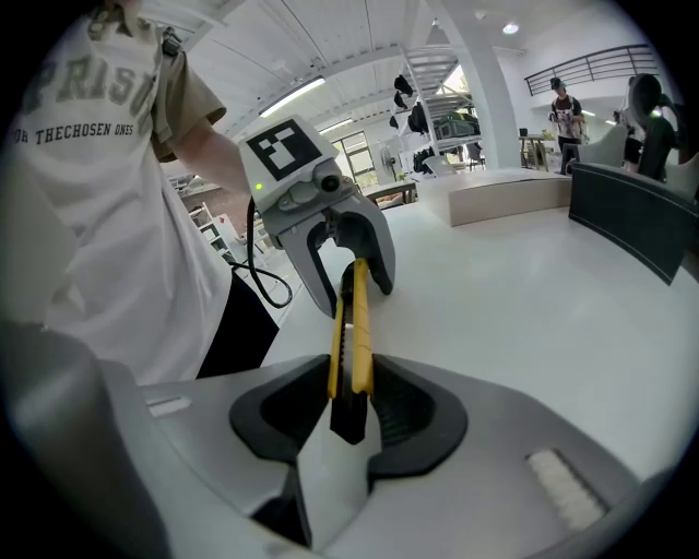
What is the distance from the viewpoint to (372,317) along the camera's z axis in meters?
0.156

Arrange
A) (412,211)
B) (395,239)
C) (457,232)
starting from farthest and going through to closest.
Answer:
(412,211) → (395,239) → (457,232)

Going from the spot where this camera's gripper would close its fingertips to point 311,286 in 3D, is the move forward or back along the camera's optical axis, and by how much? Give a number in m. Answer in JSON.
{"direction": "forward", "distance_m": 0.042}

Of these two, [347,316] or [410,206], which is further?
[410,206]

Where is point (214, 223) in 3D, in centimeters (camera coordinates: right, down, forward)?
(-339.3, -124.8, 318.5)

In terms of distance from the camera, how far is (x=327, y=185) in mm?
129

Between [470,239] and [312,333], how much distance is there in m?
0.238

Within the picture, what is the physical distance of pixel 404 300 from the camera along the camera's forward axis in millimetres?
160

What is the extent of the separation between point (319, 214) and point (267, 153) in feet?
0.233

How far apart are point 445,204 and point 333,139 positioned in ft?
19.373

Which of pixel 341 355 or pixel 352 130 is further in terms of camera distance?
pixel 352 130

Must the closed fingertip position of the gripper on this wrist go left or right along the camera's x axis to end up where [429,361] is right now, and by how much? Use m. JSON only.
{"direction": "right", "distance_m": 0.061}

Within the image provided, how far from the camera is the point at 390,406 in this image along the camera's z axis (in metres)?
0.074

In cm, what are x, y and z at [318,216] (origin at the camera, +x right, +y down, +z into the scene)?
(-3.3, -5.3, 14.2)

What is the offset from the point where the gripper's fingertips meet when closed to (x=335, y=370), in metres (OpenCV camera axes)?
(-0.006, 0.012, -0.006)

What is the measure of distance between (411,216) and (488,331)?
31.3cm

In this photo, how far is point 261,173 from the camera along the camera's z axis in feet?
0.366

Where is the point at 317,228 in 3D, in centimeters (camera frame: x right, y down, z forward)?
(-3.5, -4.3, 15.0)

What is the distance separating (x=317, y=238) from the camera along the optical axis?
161 mm

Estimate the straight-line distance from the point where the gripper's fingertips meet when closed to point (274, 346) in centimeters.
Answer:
10.1

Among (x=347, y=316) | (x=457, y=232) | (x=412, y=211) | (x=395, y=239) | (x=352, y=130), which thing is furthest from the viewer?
(x=352, y=130)

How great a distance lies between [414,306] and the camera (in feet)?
0.490

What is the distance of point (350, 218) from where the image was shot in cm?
16.2

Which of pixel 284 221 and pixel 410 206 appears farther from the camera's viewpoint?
pixel 410 206

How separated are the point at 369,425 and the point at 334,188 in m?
0.192

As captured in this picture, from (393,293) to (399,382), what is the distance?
0.108 m

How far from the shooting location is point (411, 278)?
0.183m
